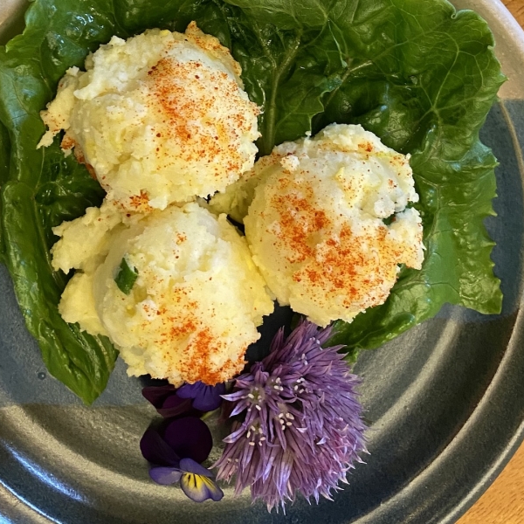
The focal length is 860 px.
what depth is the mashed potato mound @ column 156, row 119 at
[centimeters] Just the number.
19.7

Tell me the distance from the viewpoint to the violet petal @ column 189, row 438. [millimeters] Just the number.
240

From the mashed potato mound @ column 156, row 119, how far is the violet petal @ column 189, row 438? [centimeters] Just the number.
9.3

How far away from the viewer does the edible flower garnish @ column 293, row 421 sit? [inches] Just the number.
9.0

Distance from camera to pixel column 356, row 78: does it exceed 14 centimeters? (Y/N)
Y

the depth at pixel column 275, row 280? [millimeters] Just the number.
214

